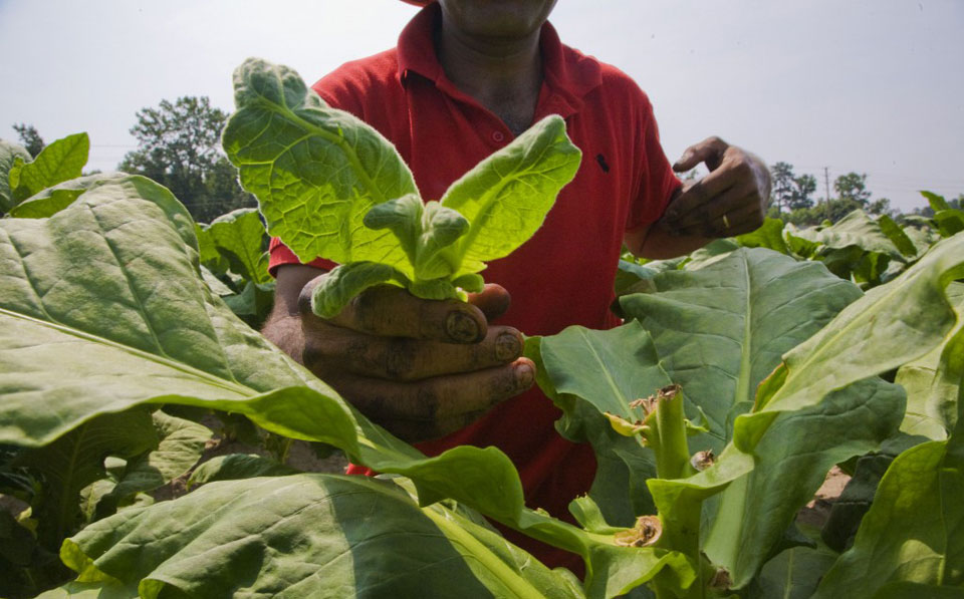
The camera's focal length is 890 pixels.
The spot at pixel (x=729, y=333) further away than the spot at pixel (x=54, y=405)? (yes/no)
yes

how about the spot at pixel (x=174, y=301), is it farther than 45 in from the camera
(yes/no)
no

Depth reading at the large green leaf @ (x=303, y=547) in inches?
~20.3 in

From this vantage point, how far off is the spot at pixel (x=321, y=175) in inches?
~22.3 in

